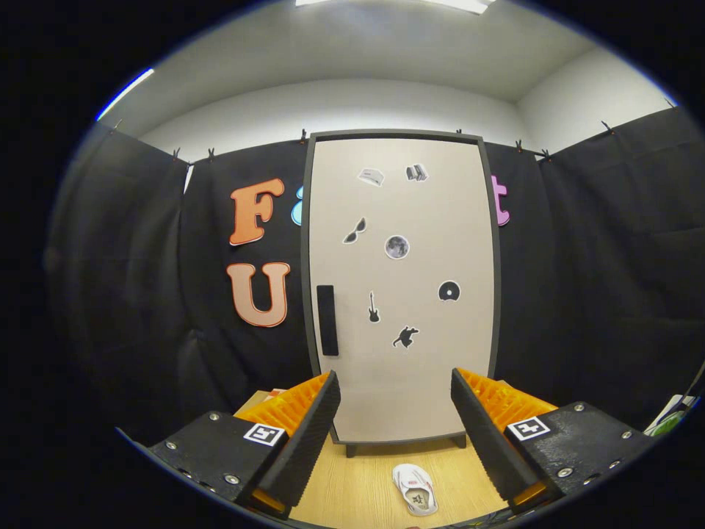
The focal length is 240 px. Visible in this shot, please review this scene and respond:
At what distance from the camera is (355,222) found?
411mm

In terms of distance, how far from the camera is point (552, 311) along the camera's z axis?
0.867 metres

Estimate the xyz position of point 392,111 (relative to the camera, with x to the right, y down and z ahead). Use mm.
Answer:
(184, -1022, 1111)

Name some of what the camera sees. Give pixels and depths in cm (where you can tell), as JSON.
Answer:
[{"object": "black vertical bar handle", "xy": [327, 320], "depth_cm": 38.9}, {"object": "light wood-grain bench", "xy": [370, 484]}]

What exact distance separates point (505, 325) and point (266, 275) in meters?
1.086

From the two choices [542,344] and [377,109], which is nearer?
[542,344]

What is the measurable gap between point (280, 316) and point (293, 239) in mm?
353

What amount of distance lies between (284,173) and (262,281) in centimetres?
54.5

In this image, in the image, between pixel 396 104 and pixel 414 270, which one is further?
pixel 396 104

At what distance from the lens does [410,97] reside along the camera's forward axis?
44.82 inches

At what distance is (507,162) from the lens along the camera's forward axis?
37.75 inches

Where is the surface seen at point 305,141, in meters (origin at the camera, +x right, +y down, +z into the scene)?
(-0.249, -0.669, 0.998)

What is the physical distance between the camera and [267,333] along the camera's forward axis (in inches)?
36.31

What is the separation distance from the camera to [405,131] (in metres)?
0.407

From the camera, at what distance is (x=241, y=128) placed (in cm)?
108.5

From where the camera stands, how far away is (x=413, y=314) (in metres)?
0.395

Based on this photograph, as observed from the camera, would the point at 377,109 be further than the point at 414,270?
Yes

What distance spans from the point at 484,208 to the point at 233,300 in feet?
3.251
